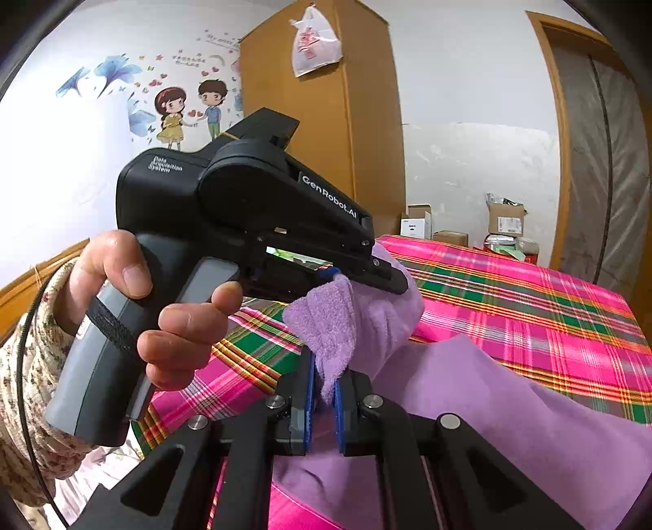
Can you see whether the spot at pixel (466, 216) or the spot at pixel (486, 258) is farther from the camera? The spot at pixel (466, 216), it's more distant.
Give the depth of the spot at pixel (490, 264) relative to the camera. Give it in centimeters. It's roughly 49.1 cm from the lens.
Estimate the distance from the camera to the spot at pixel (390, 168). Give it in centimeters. Estimated at 124.4 cm.
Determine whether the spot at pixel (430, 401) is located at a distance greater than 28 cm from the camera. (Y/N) N.
